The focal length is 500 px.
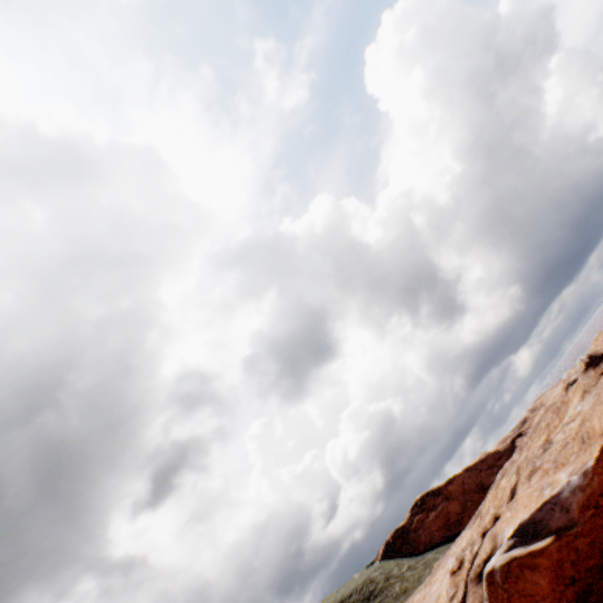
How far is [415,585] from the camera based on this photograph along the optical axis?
5255 cm

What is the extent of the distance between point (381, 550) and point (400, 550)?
232 inches

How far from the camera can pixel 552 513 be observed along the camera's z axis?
2308 centimetres

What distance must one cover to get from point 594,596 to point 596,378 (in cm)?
2645

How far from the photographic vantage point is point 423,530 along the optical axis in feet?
215

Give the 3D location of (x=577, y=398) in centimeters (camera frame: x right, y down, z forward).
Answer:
(2811, 994, 4640)

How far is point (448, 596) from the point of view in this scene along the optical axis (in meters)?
33.3

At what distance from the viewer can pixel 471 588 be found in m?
25.3

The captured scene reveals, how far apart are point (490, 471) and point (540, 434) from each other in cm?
1961

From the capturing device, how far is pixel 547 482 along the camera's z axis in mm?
25450

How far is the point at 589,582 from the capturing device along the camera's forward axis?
853 inches

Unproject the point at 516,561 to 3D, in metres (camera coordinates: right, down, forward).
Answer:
(10.08, 12.11, 21.51)

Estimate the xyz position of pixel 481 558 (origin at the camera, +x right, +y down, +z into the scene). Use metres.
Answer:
(10.09, 14.32, 26.03)

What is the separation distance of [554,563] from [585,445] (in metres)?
10.7

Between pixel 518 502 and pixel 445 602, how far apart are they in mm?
12227

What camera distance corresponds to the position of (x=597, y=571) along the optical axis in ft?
71.8

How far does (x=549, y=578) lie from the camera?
21.2 metres

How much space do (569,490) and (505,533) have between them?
172 inches
